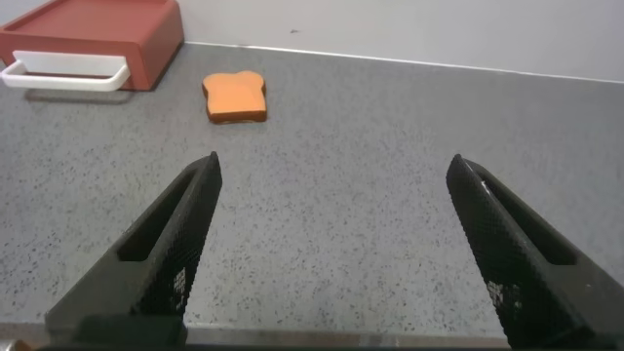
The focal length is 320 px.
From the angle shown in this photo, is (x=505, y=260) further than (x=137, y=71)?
No

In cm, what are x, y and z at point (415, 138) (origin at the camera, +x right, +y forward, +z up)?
(15.6, 46.5, 5.9)

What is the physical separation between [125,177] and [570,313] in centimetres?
40.0

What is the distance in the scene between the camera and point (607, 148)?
1.603 ft

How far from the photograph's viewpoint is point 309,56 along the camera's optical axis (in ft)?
2.113

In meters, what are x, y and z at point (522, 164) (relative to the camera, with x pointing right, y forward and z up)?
(0.300, 0.443, 0.021)

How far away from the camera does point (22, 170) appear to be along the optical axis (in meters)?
0.357

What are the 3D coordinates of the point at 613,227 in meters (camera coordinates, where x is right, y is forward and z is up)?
(0.356, 0.367, -0.057)

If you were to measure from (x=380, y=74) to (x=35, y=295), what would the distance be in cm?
58.8

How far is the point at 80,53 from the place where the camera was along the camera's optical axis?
444 mm

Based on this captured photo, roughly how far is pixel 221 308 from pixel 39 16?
56.1cm

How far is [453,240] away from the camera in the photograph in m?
0.335

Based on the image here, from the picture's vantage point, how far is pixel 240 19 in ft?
2.011

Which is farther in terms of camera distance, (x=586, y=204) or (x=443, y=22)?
(x=443, y=22)

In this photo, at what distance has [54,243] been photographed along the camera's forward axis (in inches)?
11.59

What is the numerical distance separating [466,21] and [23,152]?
0.743 metres

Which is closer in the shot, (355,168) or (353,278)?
(353,278)

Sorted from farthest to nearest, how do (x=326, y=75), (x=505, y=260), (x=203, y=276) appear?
1. (x=326, y=75)
2. (x=203, y=276)
3. (x=505, y=260)

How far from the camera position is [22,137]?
1.299 ft

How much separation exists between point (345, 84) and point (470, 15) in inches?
11.23

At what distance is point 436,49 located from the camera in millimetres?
647

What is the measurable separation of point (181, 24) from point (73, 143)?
1.121 feet

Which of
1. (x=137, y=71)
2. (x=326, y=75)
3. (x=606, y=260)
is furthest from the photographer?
(x=326, y=75)
